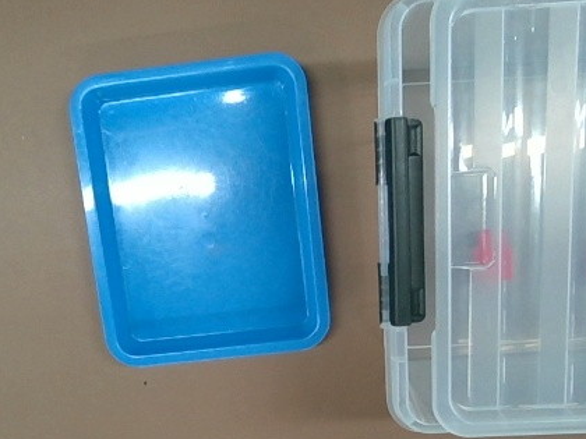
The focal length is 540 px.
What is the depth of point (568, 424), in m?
0.474
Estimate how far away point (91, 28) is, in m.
0.606
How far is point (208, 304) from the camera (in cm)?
65.1
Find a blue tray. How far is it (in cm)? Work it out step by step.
Location: (203, 211)
Edges: (185, 64), (216, 358)
Apparent span = √((216 − 185)² + (358 − 64)²) = 296 px
Real span ≈ 33.0 cm
Depth = focal length × real span / apparent span = 540 × 33.0 / 296 = 60.2 cm
